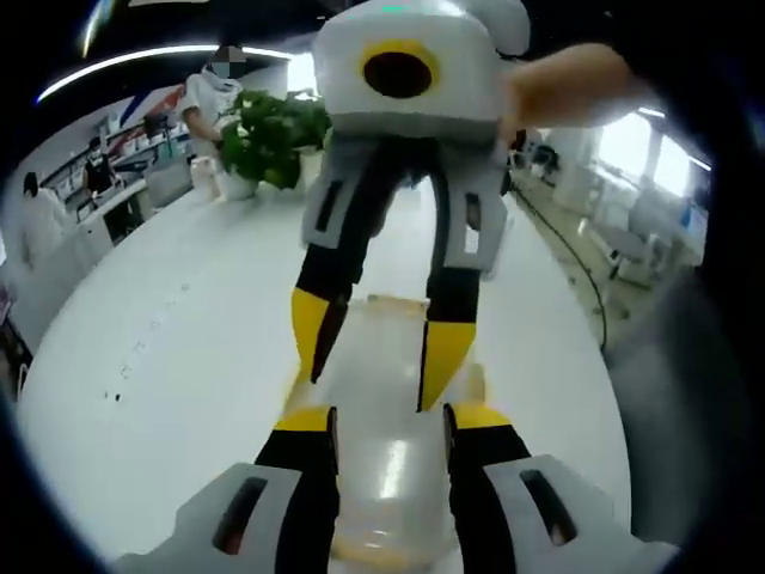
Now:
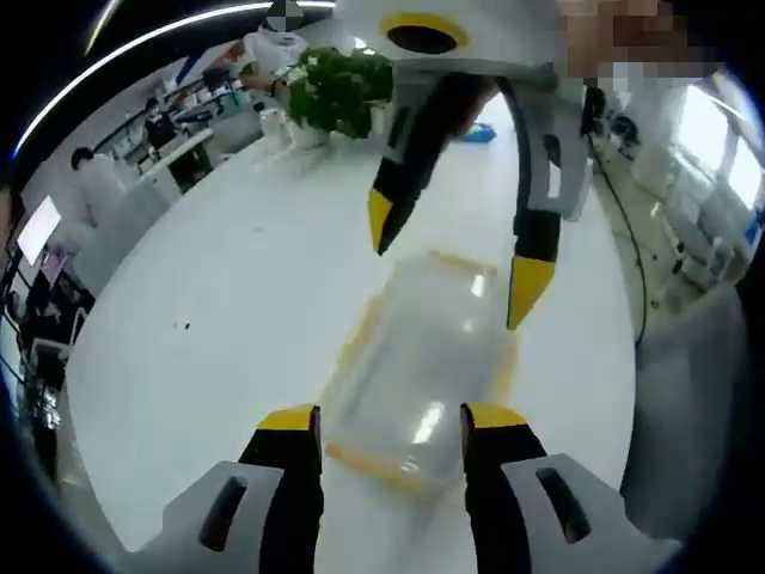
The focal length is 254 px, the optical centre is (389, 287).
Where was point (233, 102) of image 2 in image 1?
[168, 152]
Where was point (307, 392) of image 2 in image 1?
hidden
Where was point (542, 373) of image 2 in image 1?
[512, 401]
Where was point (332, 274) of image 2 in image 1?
[267, 331]
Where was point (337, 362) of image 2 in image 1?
hidden
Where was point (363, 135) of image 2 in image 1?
[291, 186]
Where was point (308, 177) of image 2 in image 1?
[237, 230]
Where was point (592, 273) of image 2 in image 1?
[538, 293]
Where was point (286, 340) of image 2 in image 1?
[224, 407]
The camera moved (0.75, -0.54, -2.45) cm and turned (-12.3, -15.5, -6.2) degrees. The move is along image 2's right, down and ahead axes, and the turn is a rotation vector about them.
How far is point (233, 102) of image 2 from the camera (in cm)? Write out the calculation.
In image 1: (168, 152)
Lens distortion: too large to triangulate
Estimated depth: about 246.6 cm
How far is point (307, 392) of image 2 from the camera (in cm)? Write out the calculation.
In image 1: hidden, so can't triangulate
Estimated depth: about 22.7 cm
